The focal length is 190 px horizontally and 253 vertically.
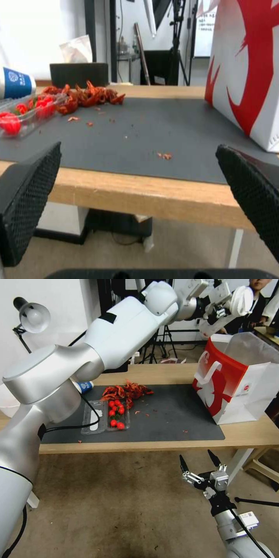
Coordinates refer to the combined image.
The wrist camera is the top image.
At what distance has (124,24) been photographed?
8.450 ft

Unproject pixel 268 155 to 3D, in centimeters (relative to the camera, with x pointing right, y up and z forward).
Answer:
(18.2, -1.7, 28.3)

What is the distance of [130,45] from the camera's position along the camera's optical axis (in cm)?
264.5

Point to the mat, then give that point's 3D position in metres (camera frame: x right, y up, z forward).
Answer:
[152,128], at (0.026, 0.017, 0.378)

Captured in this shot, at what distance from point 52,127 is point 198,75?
2531 mm

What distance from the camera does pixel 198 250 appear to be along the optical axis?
1.148 m

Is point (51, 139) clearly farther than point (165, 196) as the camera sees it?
Yes

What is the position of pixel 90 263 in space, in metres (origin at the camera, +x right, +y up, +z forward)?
(-0.276, -0.526, 1.042)

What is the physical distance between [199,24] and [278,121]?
232.1 centimetres

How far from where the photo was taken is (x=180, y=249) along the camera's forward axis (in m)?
1.146

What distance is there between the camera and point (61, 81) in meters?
0.761

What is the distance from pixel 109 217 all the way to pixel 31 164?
1.215 m

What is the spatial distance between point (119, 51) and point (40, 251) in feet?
4.704

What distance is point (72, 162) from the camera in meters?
0.260

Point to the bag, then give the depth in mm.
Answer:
(265, 70), 288 mm

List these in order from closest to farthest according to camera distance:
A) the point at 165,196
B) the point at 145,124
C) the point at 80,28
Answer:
1. the point at 165,196
2. the point at 145,124
3. the point at 80,28

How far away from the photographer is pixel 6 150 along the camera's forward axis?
0.932ft

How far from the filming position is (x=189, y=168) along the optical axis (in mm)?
249

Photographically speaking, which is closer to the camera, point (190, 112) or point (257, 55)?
point (257, 55)
